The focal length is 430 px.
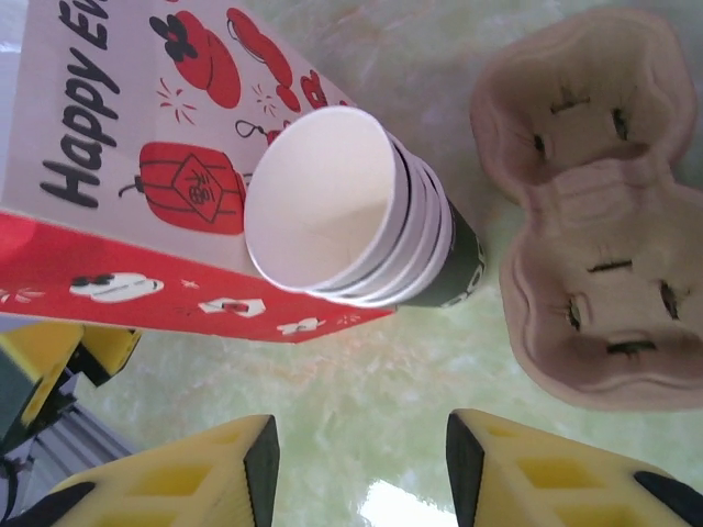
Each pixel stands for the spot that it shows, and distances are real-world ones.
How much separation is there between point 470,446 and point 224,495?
0.042 metres

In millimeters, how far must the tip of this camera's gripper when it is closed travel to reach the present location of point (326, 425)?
281

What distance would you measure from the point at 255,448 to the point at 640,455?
247mm

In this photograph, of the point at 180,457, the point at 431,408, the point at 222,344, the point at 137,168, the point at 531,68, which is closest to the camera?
the point at 180,457

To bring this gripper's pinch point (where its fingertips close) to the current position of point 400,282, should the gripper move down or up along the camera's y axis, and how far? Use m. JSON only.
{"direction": "up", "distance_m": 0.028}

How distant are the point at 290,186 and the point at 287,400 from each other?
0.756 feet

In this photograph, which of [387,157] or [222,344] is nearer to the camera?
[387,157]

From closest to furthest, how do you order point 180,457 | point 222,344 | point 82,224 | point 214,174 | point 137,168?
point 180,457 < point 82,224 < point 137,168 < point 214,174 < point 222,344

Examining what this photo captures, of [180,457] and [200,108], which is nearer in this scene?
[180,457]

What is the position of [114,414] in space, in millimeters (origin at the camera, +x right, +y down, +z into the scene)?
(-305, 191, 540)

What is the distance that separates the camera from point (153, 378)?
1.667ft

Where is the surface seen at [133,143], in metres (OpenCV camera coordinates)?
(-0.090, -0.049, 0.173)

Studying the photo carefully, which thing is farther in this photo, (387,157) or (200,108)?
(200,108)

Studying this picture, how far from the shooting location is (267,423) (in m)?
0.085

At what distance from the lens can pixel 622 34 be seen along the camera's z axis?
23.4cm

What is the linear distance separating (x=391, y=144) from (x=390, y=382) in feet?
0.683

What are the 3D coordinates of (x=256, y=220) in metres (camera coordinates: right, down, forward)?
(-0.049, -0.022, 0.215)

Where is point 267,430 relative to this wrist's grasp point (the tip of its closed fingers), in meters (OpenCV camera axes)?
(-0.019, -0.003, -0.008)

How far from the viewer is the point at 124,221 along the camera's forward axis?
16.1 cm

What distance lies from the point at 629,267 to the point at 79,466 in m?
0.673

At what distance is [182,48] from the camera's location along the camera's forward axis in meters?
0.220

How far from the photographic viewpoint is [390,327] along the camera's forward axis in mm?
340

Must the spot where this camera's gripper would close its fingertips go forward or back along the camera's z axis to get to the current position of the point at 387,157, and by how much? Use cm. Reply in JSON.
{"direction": "forward", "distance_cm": 9.7}

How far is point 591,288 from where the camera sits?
0.245 meters

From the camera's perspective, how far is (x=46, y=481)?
1.951ft

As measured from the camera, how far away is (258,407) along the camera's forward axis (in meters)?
0.403

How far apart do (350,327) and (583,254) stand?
19.0 cm
